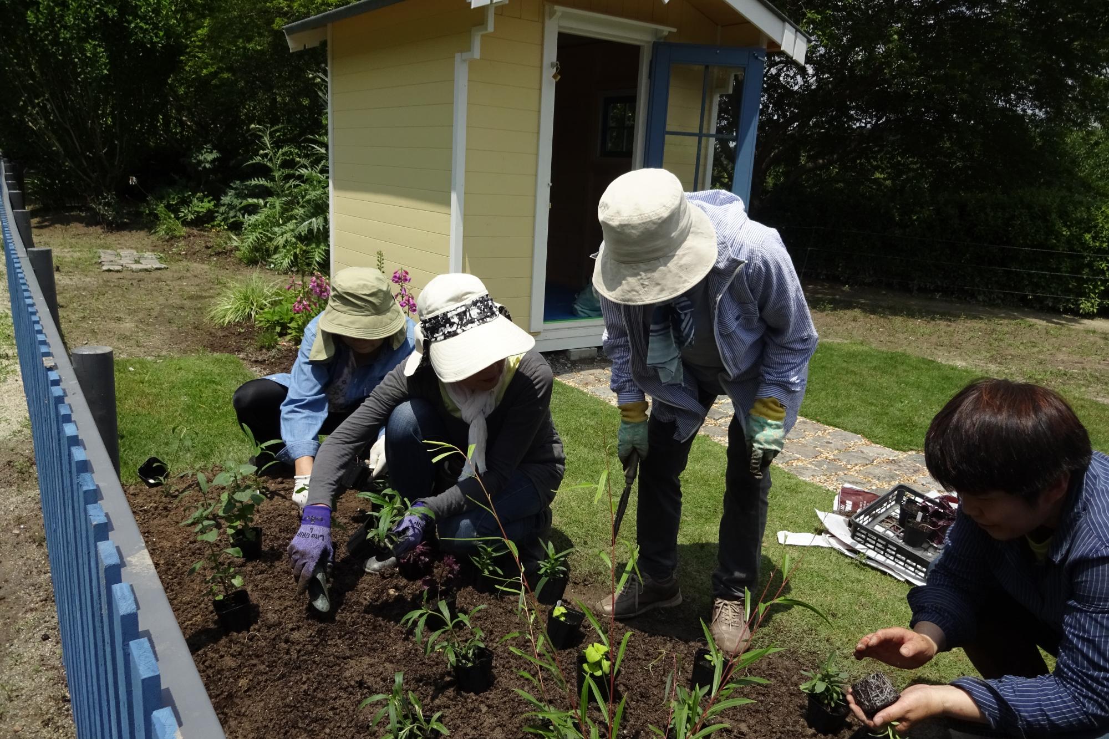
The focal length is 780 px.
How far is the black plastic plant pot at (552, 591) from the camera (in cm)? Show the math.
Opposite edges: (538, 602), (567, 577)
Physical size: about 13.1 cm
Size in the image = sqrt((567 - 538)^2 + (602 - 577)^2) = 38 px
Distance = focal length * physical size / size in the image = 780 * 13.1 / 38 = 268.9 cm
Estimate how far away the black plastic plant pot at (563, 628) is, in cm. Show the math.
Opposite edges: (561, 601), (561, 649)
Physical size: about 15.4 cm
Size in the image = 649 - 601 = 48 px
Distance = focal length * physical size / size in the image = 780 * 15.4 / 48 = 250.2 cm
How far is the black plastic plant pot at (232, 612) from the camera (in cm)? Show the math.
Opposite edges: (239, 589), (239, 631)
Physical size: about 13.5 cm
Size in the image = 631 - 589 = 42 px
Distance = focal length * physical size / size in the image = 780 * 13.5 / 42 = 250.7 cm
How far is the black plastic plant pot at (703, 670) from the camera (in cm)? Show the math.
Opposite edges: (705, 647), (699, 687)
Physical size: about 11.5 cm
Size in the image = sqrt((705 - 699)^2 + (687 - 647)^2) = 40 px
Distance = focal length * physical size / size in the image = 780 * 11.5 / 40 = 224.2 cm
